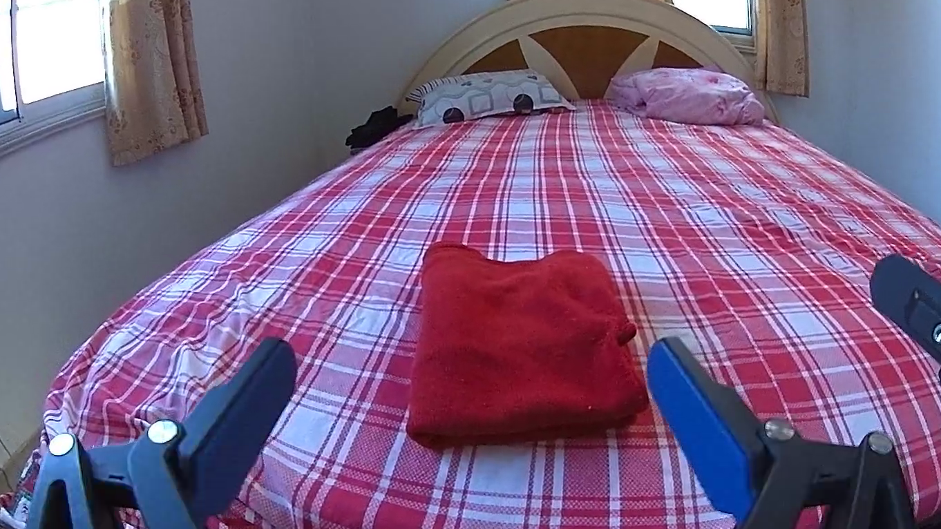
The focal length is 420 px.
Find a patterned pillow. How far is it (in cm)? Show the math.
Position in the image: (488, 94)
Edges: (419, 103), (554, 87)
Size in the image = √((554 − 419)² + (103 − 87)²) = 136 px
Actual size ≈ 52.8 cm
Distance from the camera = focal length × actual size ÷ size in the image = 420 × 52.8 ÷ 136 = 163.1 cm
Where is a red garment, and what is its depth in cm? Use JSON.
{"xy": [521, 342], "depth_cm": 34.1}
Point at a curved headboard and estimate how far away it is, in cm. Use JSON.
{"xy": [584, 25], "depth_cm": 175.1}
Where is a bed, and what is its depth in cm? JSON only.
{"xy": [723, 232], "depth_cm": 58.7}
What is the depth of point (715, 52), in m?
1.624
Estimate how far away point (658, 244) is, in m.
0.574
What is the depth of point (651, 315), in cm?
42.7
